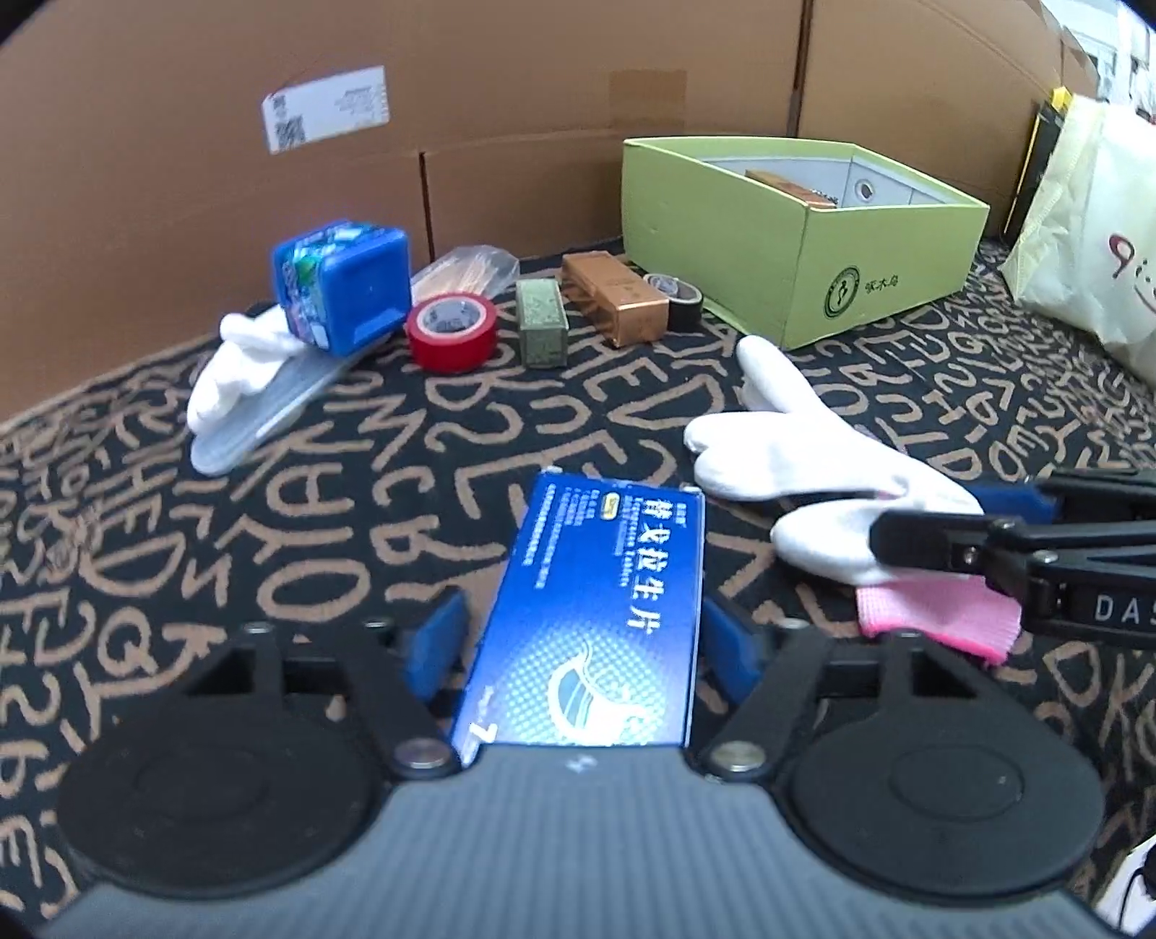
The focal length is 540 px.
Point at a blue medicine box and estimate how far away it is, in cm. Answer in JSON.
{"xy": [587, 650], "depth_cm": 13.1}
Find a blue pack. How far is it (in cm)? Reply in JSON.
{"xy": [339, 278], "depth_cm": 22.5}
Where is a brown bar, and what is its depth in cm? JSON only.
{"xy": [628, 311], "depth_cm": 27.5}
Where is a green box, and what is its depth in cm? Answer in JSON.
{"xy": [788, 271], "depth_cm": 25.6}
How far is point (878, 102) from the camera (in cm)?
40.6
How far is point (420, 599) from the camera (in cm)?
16.8
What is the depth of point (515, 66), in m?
0.292
